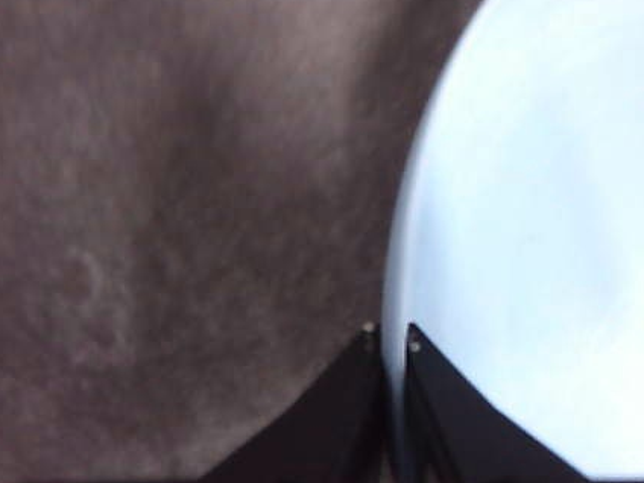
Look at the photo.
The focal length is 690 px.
* **the spot at pixel (331, 85) / the spot at pixel (476, 307) distance (meters):** 0.062
* **the spot at pixel (368, 328) depth (meters):** 0.131
* **the spot at pixel (476, 307) depth (from camera) (meters):** 0.151
* **3D distance between the spot at pixel (356, 479) and the spot at pixel (603, 49) (meters):** 0.124
* **distance from camera to the spot at pixel (477, 213) (meters):** 0.152
* **depth order the spot at pixel (356, 479) vs the spot at pixel (217, 195) - farther:** spot at pixel (217, 195)
* **the spot at pixel (603, 49) observed depth (meters):** 0.165
* **the spot at pixel (331, 85) camera range (meters):** 0.164
